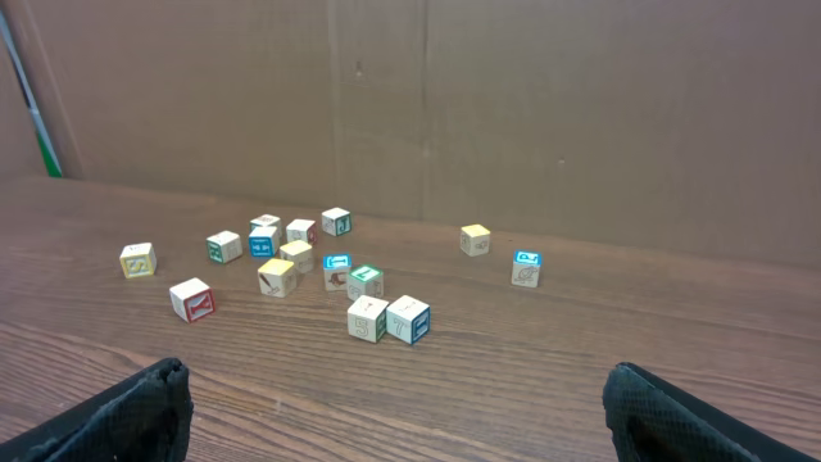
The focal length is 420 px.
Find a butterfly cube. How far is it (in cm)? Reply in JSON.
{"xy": [193, 294], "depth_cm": 41.6}
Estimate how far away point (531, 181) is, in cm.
59.0
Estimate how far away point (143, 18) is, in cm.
70.5
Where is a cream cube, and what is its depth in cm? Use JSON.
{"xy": [277, 271], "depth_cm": 45.7}
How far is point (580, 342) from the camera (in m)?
0.396
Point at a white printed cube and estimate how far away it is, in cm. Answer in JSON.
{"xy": [366, 312], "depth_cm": 39.2}
